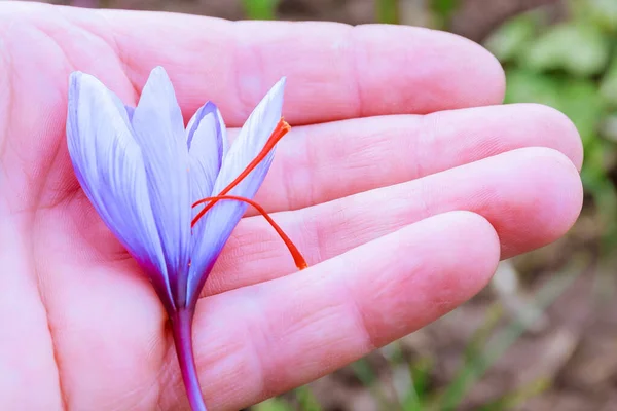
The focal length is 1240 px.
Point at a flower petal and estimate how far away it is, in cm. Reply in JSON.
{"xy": [167, 174], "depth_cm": 19.9}
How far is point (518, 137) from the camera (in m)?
0.209
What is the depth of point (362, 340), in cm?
19.5
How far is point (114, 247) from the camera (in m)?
0.203
